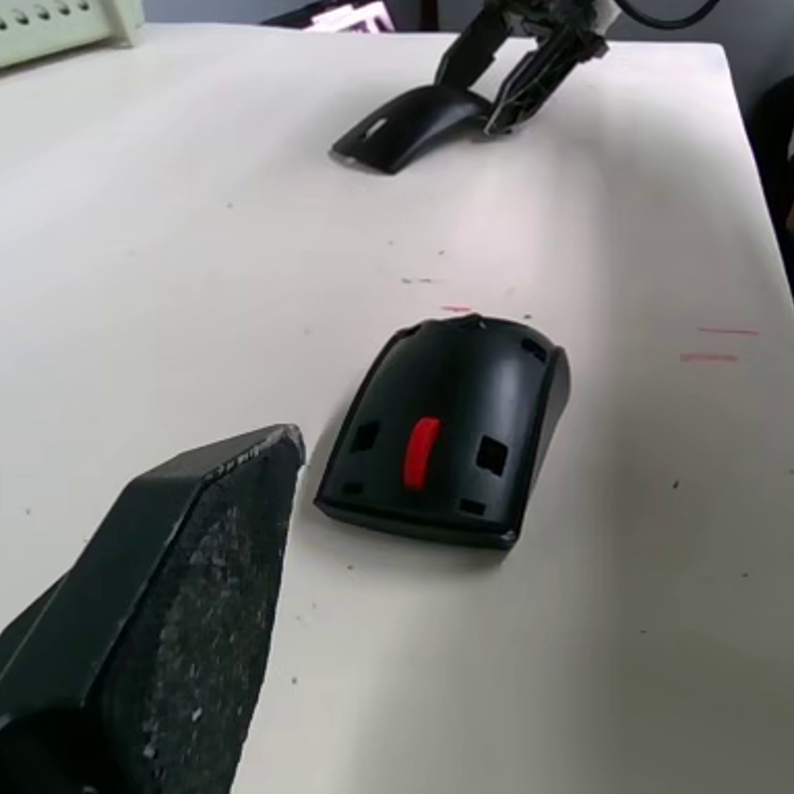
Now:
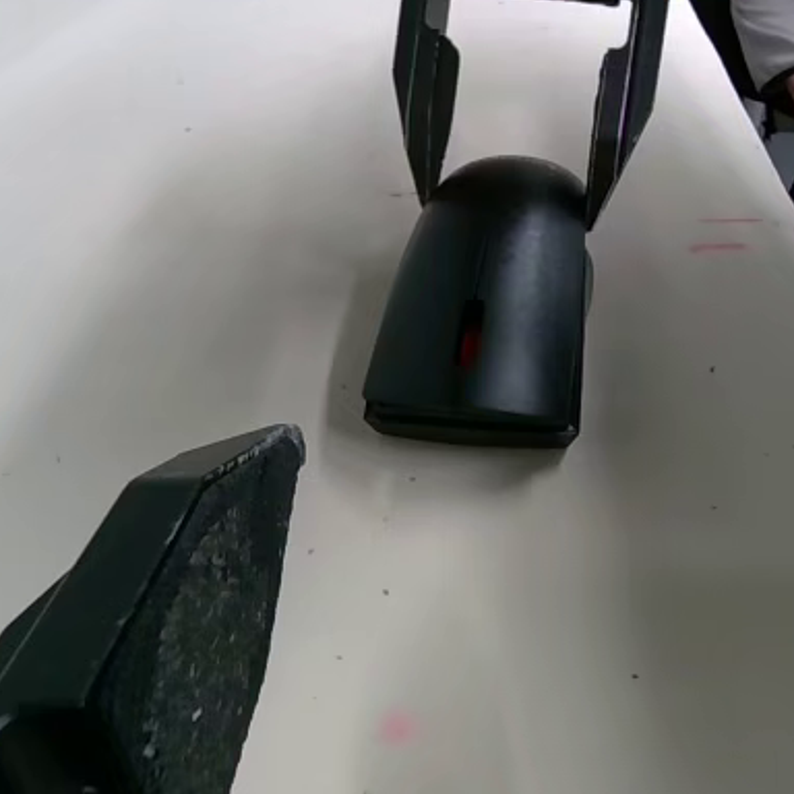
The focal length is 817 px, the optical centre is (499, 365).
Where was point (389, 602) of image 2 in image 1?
[302, 688]
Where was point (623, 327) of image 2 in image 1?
[596, 432]
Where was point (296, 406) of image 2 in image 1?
hidden
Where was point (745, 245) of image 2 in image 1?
[738, 357]
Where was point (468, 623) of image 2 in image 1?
[372, 719]
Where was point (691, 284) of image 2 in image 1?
[675, 393]
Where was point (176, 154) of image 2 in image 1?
[215, 227]
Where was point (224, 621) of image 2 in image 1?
on the gripper
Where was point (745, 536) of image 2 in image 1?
[670, 661]
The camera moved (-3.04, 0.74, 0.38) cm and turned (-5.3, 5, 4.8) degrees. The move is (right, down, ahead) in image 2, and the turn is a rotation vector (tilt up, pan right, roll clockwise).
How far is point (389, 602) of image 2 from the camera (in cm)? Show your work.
Same point in image 1: (302, 688)
Lens distortion: small
Without the rotation = (302, 688) rotated by (5.3, -5, -4.8) degrees = (257, 628)
Disparity in x = 257 − 389 = -132 px
Pixels from centre = 257 − 499 = -242 px
Depth = (focal length × move right − pixels from centre × move ahead) ÷ disparity = (817 × (-3.04) − (-242) × 0.38) ÷ (-132) = (-2483.68 − (-91.96)) ÷ (-132) = -2391.72 ÷ (-132) = 18.1 cm
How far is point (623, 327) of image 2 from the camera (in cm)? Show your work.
Same point in image 1: (596, 432)
Lens distortion: small
Without the rotation = (596, 432) rotated by (5.3, -5, -4.8) degrees = (526, 351)
Disparity in x = 526 − 623 = -97 px
Pixels from centre = 526 − 499 = 27 px
Depth = (focal length × move right − pixels from centre × move ahead) ÷ disparity = (817 × (-3.04) − 27 × 0.38) ÷ (-97) = (-2483.68 − 10.26) ÷ (-97) = -2493.94 ÷ (-97) = 25.7 cm
